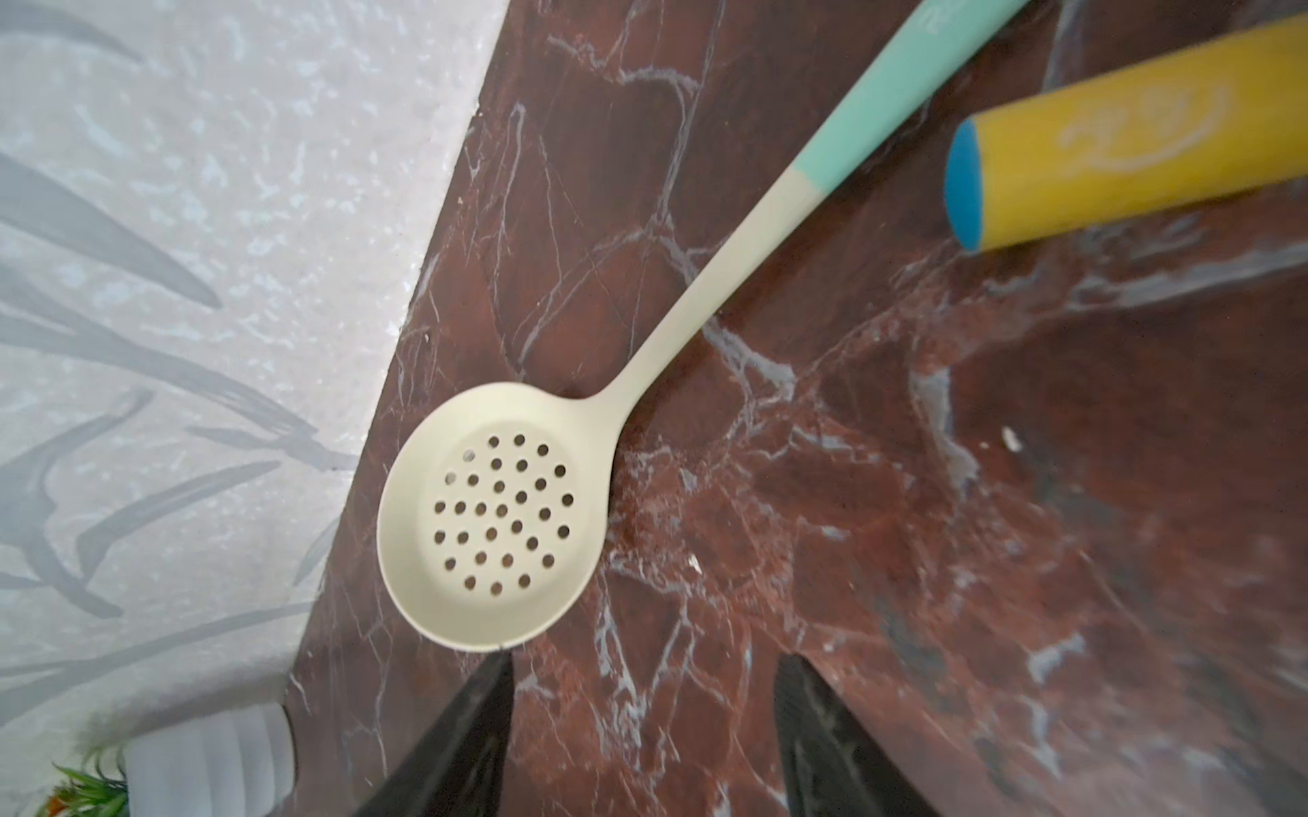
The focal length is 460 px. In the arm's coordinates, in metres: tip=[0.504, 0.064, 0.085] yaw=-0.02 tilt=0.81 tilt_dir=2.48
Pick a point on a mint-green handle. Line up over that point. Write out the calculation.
Mint-green handle: at (947, 29)
Going straight down, the gripper lands at: (784, 576)
Error right in the picture ≈ 0.043 m
Error up in the picture ≈ 0.136 m
Picture right, in the arm's axes = (cos(yaw), sin(yaw)) = (cos(-0.02), sin(-0.02)) = (1.000, -0.020)
Picture up, in the arm's axes = (-sin(yaw), cos(yaw)) = (0.020, 1.000)
Move = error right × picture right + error up × picture up = 0.043 × (1.000, -0.020) + 0.136 × (0.020, 1.000) = (0.046, 0.135) m
Target = tip + move = (0.504, 0.064) + (0.046, 0.135) = (0.550, 0.199) m
Length of the move = √(0.046² + 0.135²) = 0.143 m
Lined up already (within 0.02 m)? 0.143 ≥ 0.02, so no
